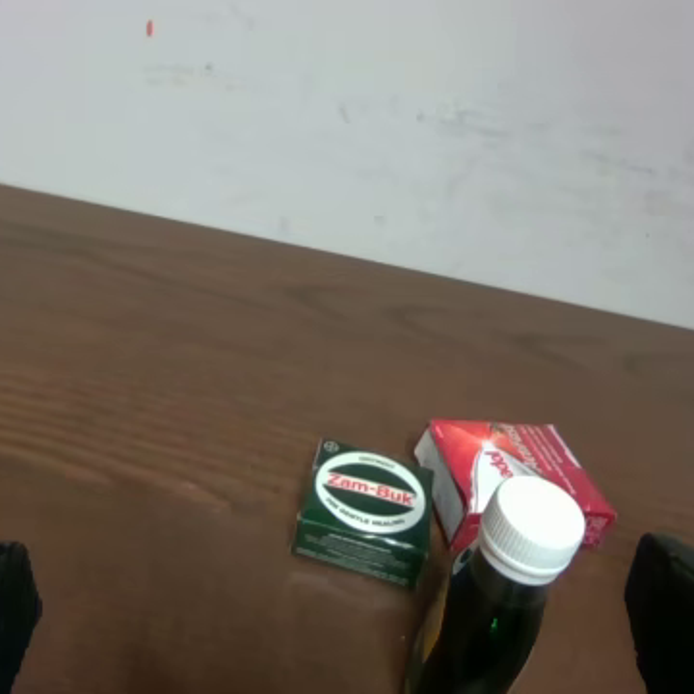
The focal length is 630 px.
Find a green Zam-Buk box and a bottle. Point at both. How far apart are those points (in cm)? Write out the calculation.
Green Zam-Buk box: pixel (365, 511), depth ≈ 29.7 cm
Bottle: pixel (473, 642), depth ≈ 20.6 cm
Gap across the image ≈ 3.5 cm
Depth gap = 29.7 - 20.6 = 9.1 cm
Distance = sqrt(gap across the image^2 + depth gap^2) = sqrt(3.5^2 + 9.1^2) = 9.7 cm
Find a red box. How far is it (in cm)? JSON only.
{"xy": [473, 452], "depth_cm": 33.5}
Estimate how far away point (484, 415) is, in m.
0.429
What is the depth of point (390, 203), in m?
0.576
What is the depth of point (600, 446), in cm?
42.4
